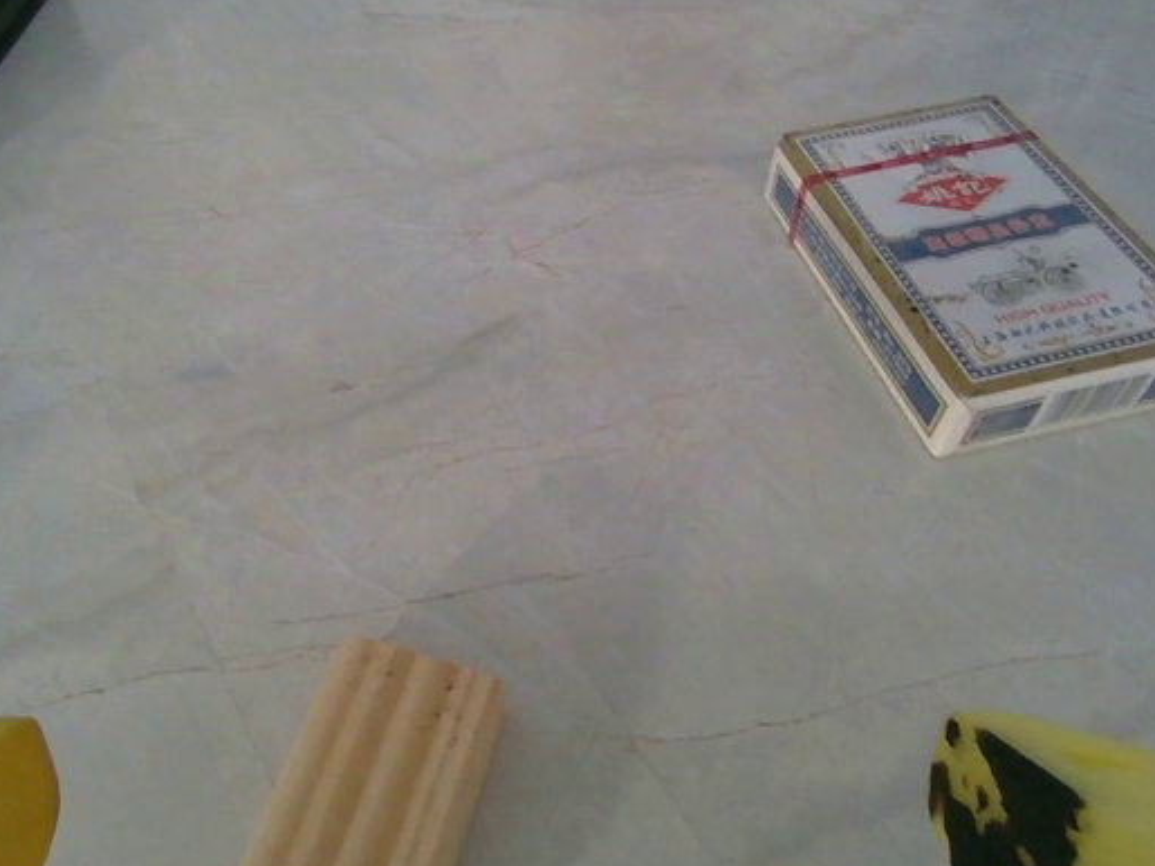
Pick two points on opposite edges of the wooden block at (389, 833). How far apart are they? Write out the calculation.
Actual size ~ 3.0 cm
Edge pixels: (272, 795), (455, 855)
Size in pixels = sqrt((455 - 272)**2 + (855 - 795)**2) = 193 px
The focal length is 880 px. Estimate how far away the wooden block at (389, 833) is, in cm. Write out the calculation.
Depth = focal length * actual size / size in pixels = 880 * 3.0 / 193 = 13.7 cm
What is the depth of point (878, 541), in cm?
17.2
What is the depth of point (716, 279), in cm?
21.8
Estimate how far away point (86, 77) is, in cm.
29.9
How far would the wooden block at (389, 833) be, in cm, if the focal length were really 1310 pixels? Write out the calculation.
Depth = focal length * actual size / size in pixels = 1310 * 3.0 / 193 = 20.4 cm
